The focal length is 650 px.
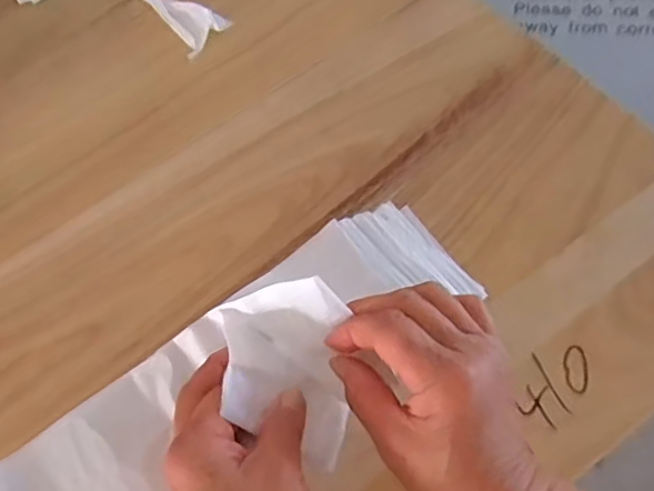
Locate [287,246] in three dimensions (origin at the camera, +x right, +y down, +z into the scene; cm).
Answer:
(-2.9, 0.1, 44.3)

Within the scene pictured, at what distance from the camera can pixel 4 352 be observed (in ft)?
1.30

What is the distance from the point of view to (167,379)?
1.217 ft

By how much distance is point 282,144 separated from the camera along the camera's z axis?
469 mm

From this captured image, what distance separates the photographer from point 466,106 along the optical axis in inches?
19.37

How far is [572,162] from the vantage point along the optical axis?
0.47 metres

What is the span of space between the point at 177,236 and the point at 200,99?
0.11m

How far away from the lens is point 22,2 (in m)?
0.52

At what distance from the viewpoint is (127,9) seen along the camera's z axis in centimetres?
51.8

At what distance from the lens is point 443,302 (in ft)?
1.10

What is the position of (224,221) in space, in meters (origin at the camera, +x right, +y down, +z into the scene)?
(-0.072, -0.016, 0.444)

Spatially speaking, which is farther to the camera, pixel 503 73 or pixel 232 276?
pixel 503 73

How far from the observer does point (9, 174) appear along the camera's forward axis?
450 mm

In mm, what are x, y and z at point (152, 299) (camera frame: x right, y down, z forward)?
(-117, 36, 420)

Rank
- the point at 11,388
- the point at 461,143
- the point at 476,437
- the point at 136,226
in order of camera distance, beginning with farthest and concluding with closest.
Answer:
1. the point at 461,143
2. the point at 136,226
3. the point at 11,388
4. the point at 476,437

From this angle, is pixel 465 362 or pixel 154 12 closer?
pixel 465 362

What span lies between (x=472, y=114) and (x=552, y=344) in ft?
0.56

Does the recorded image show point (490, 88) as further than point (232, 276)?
Yes

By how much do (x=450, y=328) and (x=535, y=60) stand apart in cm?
27.2

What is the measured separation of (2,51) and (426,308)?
40.4 cm

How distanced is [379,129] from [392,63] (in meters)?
0.06

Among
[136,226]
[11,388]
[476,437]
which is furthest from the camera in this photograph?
[136,226]

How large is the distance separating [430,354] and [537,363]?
5.60 inches
